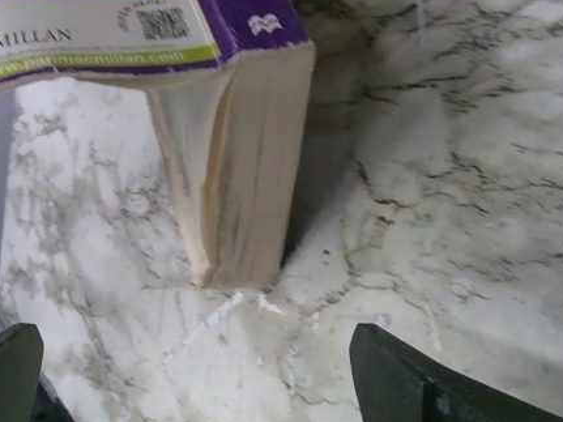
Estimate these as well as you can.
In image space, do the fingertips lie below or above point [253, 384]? above
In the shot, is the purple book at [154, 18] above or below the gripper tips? above
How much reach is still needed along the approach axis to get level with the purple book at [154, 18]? 6.6 cm
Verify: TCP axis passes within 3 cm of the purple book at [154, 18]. no
